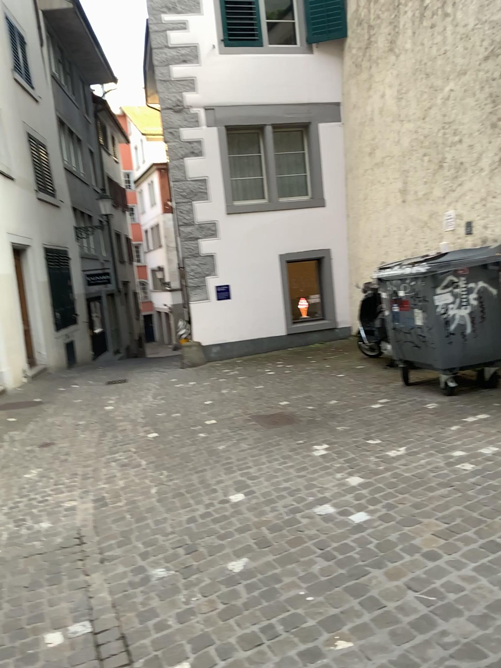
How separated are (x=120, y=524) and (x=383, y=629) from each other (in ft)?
6.26

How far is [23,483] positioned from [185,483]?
1343mm

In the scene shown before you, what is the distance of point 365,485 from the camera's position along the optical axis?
340 centimetres

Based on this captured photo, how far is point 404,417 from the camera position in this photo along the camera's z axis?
4641 millimetres

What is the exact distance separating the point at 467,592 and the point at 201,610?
3.66ft

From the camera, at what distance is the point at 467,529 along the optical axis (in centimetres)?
267

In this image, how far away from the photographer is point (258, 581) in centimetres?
256

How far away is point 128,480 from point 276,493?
131cm

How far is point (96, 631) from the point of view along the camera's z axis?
2.44m

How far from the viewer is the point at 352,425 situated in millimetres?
4719

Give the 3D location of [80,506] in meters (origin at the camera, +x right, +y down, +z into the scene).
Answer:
(-1.16, 1.24, 3.83)

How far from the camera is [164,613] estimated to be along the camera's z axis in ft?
8.11

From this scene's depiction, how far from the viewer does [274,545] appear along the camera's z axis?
2871 millimetres

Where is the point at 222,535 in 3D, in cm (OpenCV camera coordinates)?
(-15, 116, 310)

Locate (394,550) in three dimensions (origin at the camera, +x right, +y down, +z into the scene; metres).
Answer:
(0.68, 1.05, 2.60)

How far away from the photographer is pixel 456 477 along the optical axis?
3250 mm
